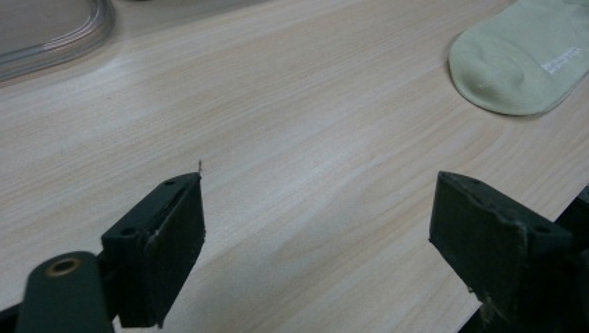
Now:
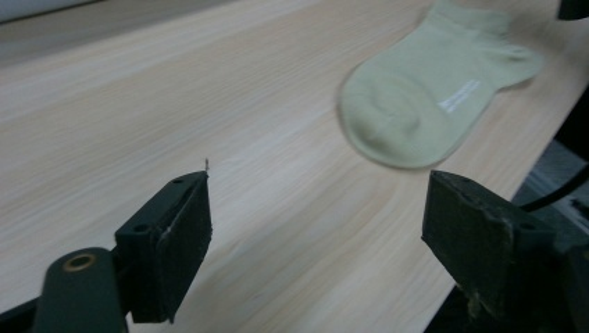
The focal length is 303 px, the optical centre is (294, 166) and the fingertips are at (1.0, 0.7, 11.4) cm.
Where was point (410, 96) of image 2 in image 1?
[512, 57]
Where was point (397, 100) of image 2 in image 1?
[501, 60]
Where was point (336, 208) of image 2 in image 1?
[451, 140]
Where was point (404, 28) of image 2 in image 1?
[502, 3]
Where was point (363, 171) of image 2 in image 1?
[472, 114]
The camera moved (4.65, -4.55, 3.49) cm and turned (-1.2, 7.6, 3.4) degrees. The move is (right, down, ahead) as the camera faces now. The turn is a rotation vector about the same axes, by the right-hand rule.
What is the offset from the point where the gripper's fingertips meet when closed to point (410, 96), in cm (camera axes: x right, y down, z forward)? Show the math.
Match in image 1: (512, 57)
Lens distortion: small
Corrected for the turn = (512, 57) rotated by (1.2, -7.6, -3.4) degrees = (451, 48)
Shift in y = 48 − 96 = -48 px
Pixels from centre = 48 − 166 = -118 px
Depth = (focal length × move down − pixels from centre × move ahead) ÷ shift = (303 × (-4.55) − (-118) × 3.49) ÷ (-48) = (-1378.65 − (-411.82)) ÷ (-48) = -966.83 ÷ (-48) = 20.1 cm
Right of the camera = (x − centre x) × depth ÷ focal length = (410 − 294) × 20.1 ÷ 303 = 7.7 cm
Down from the camera = (y − centre y) × depth ÷ focal length = (96 − 166) × 20.1 ÷ 303 = -4.6 cm
From the fingertips = (right, down, depth) − fingertips = (7.7, -4.6, 20.1) − (1.0, 0.7, 11.4) = (6.7, -5.3, 8.7) cm
Is that point where the fingertips would close? no
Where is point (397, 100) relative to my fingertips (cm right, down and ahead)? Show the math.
Match in image 1: (501, 60)
Lens distortion: small
Corrected for the turn = (501, 60) rotated by (1.2, -7.6, -3.4) degrees = (442, 51)
Shift in y = 51 − 100 = -49 px
Pixels from centre = 51 − 166 = -115 px
Depth = (focal length × move down − pixels from centre × move ahead) ÷ shift = (303 × (-4.55) − (-115) × 3.49) ÷ (-49) = (-1378.65 − (-401.35)) ÷ (-49) = -977.3 ÷ (-49) = 19.9 cm
Right of the camera = (x − centre x) × depth ÷ focal length = (397 − 294) × 19.9 ÷ 303 = 6.8 cm
Down from the camera = (y − centre y) × depth ÷ focal length = (100 − 166) × 19.9 ÷ 303 = -4.3 cm
From the fingertips = (right, down, depth) − fingertips = (6.8, -4.3, 19.9) − (1.0, 0.7, 11.4) = (5.8, -5.0, 8.5) cm
Is that point where the fingertips would close? no
